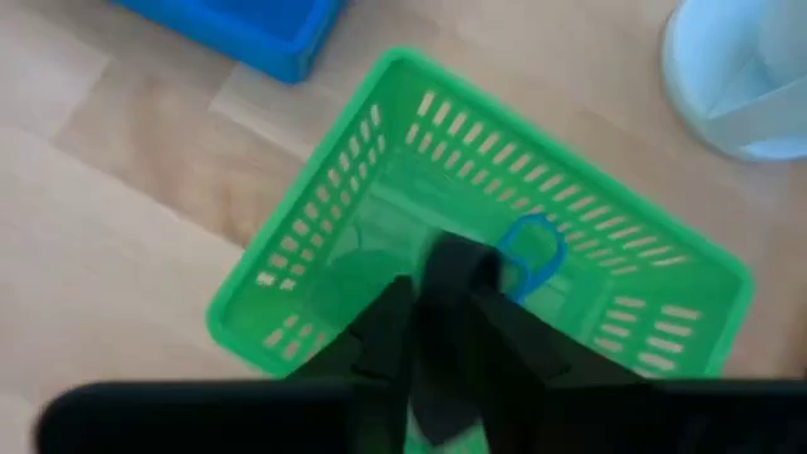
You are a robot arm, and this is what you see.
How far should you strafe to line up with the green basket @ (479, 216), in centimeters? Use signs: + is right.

2.6

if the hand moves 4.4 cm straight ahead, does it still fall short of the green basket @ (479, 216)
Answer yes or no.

yes

